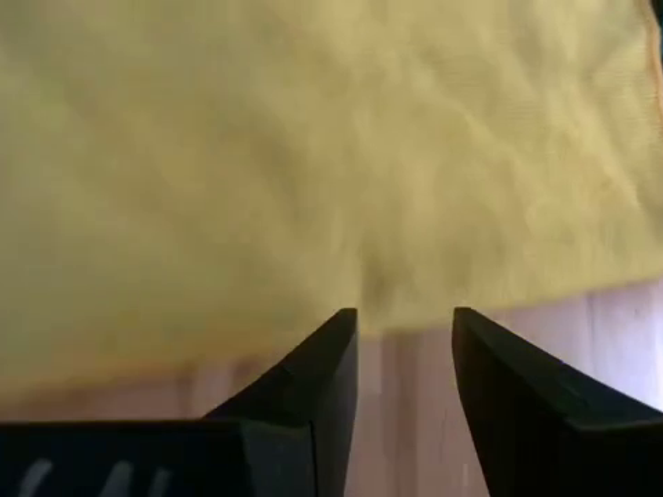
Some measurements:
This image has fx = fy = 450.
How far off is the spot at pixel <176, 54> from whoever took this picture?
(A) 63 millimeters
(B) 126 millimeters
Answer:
(B)
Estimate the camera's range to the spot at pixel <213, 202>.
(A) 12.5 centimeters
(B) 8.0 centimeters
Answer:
(A)
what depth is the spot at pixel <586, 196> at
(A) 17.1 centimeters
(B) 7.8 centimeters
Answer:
(A)
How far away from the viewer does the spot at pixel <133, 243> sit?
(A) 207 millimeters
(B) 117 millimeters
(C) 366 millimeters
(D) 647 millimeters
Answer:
(B)
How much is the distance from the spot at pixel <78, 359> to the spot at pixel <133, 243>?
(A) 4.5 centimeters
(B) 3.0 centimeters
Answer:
(B)
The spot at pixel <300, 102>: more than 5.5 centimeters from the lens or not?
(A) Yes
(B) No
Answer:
(A)
